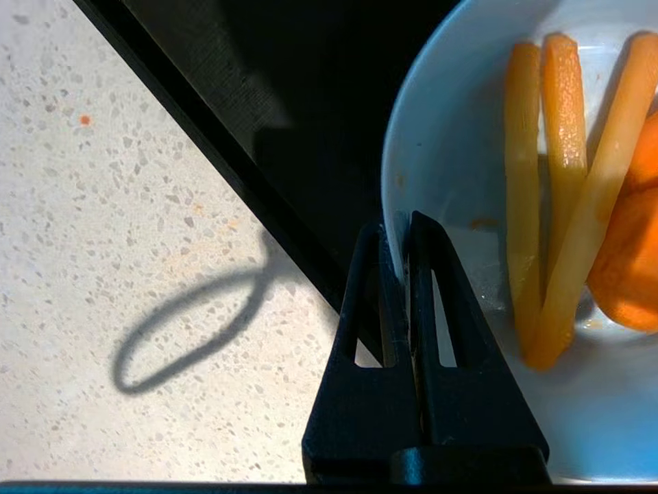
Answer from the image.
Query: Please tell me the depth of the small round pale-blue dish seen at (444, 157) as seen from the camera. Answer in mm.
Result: about 133 mm
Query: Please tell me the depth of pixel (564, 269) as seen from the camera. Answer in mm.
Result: about 120 mm
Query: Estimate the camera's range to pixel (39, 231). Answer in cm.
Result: about 20.7 cm
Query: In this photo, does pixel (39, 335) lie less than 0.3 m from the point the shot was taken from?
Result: yes
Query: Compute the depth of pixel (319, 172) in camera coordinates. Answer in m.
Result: about 0.158 m
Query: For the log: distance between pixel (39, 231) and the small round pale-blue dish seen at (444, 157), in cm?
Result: about 18.0 cm
